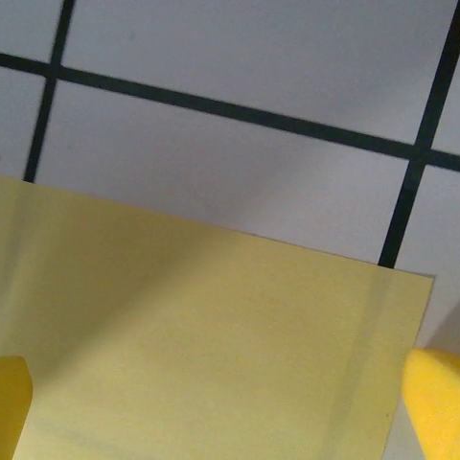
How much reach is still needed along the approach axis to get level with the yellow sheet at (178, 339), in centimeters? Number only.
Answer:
1.2
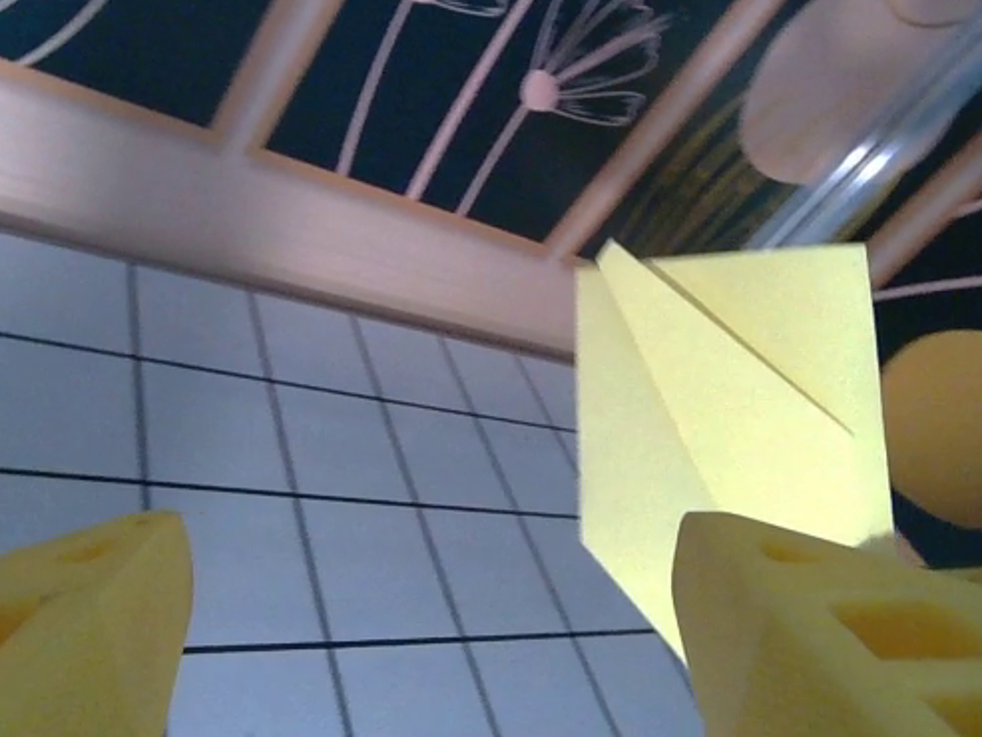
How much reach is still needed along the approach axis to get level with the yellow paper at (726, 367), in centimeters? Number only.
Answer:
14.5
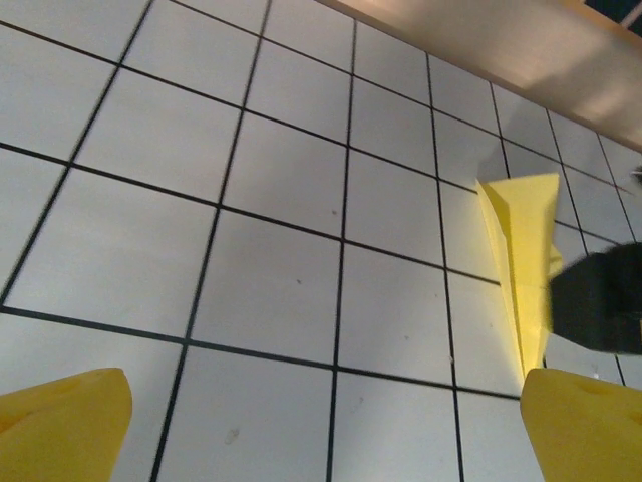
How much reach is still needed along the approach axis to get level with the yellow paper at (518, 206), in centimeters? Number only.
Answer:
30.1
